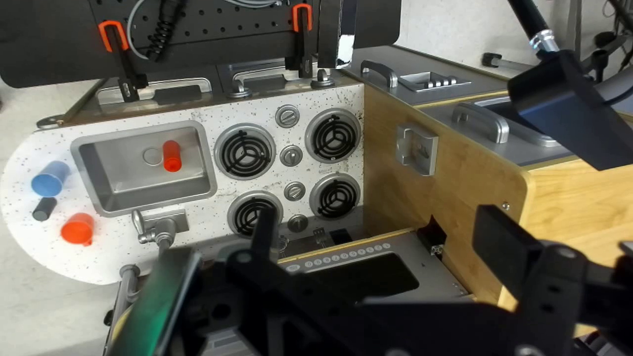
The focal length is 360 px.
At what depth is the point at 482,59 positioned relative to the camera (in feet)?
4.36

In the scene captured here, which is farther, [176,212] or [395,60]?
[395,60]

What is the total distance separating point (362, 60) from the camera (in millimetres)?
908

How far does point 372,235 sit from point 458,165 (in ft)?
1.28

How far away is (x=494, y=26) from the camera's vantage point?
1287mm

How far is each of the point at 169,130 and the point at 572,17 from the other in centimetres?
144.1

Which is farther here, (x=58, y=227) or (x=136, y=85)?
(x=58, y=227)

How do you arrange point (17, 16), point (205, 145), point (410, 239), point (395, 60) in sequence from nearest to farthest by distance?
point (17, 16)
point (410, 239)
point (205, 145)
point (395, 60)

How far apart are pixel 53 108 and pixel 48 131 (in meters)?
0.62

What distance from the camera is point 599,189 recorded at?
0.44 m

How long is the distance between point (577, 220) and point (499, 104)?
0.20m

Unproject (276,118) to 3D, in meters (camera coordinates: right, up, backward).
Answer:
(-0.083, 0.124, -0.740)

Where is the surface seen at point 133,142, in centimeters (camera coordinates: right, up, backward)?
(-38.8, 7.8, -77.1)

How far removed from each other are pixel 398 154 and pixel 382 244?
15.8 centimetres

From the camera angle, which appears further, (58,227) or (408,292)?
(58,227)

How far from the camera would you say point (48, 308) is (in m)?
1.49

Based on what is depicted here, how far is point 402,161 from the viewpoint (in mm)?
601

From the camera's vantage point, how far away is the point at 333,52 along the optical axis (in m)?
0.55

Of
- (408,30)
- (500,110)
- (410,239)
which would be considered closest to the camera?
(500,110)

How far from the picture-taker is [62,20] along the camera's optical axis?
0.45 metres

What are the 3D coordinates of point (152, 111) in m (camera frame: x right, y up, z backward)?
(-0.323, 0.133, -0.714)

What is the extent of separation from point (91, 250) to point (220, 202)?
0.29 meters

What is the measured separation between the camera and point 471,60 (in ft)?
4.35
